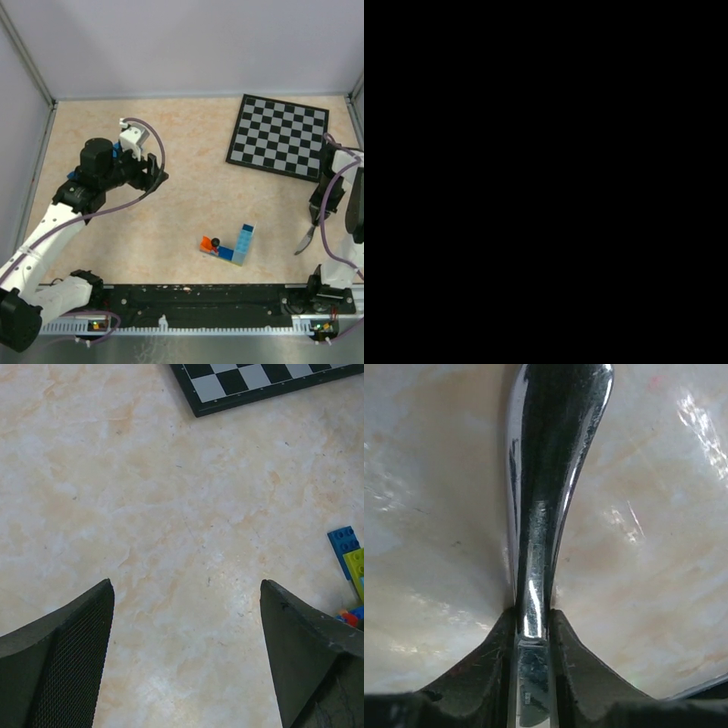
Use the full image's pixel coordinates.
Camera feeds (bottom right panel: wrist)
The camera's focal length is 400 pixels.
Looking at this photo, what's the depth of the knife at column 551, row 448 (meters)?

0.092 meters.

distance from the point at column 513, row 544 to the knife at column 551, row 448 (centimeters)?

3.3 centimeters.

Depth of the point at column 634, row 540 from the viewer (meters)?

0.130 meters.

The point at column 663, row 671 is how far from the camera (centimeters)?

23.3 centimeters.

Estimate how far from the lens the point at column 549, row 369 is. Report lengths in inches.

3.1 inches.

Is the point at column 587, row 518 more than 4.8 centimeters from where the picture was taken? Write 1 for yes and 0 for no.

1

